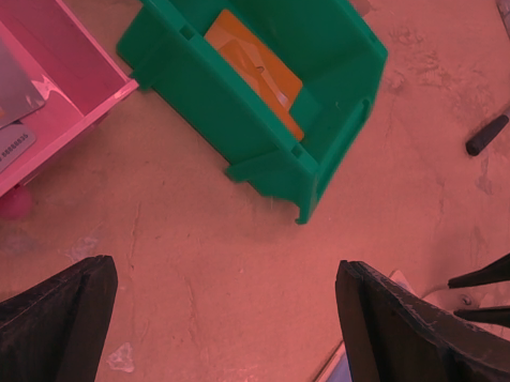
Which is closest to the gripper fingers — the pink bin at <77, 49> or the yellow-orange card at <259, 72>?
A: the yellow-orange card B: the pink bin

B

